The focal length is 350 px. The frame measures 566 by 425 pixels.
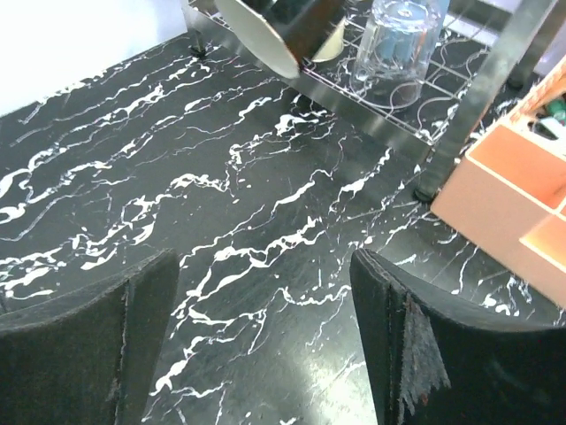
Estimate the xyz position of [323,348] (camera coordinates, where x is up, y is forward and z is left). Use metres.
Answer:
(-0.115, 0.302, -0.034)

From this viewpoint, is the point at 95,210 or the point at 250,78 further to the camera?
the point at 250,78

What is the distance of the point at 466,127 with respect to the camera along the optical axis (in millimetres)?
295

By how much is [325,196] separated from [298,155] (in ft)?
0.214

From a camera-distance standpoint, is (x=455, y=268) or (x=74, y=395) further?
(x=455, y=268)

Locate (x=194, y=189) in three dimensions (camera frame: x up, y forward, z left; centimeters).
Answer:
(2.9, 39.0, 10.0)

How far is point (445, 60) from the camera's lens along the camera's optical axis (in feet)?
1.685

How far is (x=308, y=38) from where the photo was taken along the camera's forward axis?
10.28 inches

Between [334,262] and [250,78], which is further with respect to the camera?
[250,78]

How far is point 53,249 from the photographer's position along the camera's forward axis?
35.1 cm

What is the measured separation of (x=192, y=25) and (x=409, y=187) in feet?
1.187

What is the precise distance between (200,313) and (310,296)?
0.338ft

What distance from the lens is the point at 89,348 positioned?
0.249ft

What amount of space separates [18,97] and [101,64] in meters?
0.119

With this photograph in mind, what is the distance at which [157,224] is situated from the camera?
36.6cm

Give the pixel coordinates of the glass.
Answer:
[395,45]

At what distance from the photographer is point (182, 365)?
0.294 metres

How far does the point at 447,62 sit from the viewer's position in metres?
0.512
